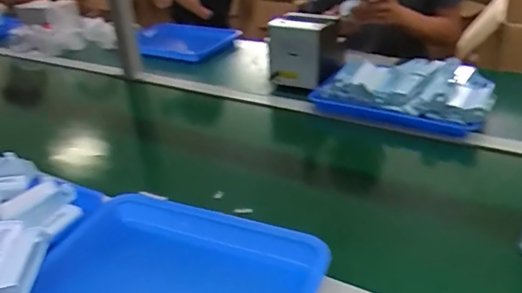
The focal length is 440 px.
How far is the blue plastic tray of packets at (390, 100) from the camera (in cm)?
93.7
